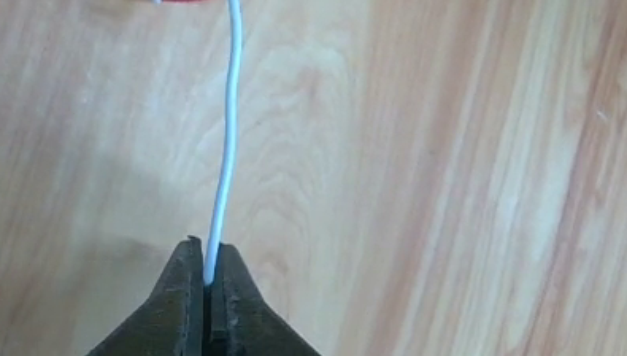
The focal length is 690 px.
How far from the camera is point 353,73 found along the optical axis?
19.0 cm

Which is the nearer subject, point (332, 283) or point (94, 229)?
point (94, 229)

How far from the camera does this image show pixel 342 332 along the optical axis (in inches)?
7.58

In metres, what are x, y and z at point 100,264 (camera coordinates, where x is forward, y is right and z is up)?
(0.156, -0.050, -0.020)

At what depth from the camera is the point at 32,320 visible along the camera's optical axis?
149 millimetres

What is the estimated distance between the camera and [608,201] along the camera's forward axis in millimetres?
246

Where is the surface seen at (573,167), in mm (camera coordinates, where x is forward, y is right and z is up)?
(236, 83, 3)

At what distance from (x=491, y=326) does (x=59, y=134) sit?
0.144m

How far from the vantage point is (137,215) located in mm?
160

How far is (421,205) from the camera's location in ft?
0.671

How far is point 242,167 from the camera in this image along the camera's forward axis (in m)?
0.174

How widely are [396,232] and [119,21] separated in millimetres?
97

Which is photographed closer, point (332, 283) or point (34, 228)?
point (34, 228)

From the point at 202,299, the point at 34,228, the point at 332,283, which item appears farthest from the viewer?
the point at 332,283

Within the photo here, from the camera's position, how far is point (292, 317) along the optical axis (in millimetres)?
184

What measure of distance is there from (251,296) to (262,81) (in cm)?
7.8

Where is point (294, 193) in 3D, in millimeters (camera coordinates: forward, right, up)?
(182, -6, -4)

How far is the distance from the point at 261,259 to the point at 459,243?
66mm

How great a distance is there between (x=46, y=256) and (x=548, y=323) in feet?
0.532

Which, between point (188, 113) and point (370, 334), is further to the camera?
point (370, 334)

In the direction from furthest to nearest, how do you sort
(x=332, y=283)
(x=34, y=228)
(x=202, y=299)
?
(x=332, y=283)
(x=34, y=228)
(x=202, y=299)

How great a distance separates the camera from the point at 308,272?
18.6cm

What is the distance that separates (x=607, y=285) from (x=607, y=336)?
18 millimetres
